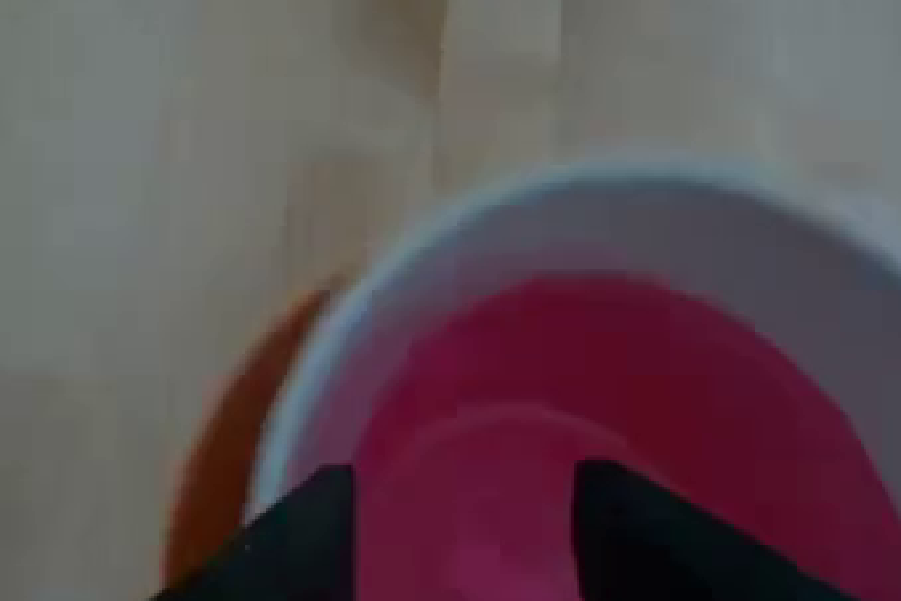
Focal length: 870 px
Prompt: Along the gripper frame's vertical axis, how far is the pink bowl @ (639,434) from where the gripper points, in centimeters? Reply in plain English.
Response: In the gripper frame, the vertical correction needed to align with the pink bowl @ (639,434) is 3.3 centimeters down.

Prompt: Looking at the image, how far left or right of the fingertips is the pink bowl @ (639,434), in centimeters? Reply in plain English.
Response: The lateral shift required before the jaws line up with the pink bowl @ (639,434) is 4.8 centimeters to the right.

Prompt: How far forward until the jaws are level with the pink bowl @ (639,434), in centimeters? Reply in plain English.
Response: Depth-wise, along the approach, the pink bowl @ (639,434) lies in front of the fingers by 8.3 centimeters.

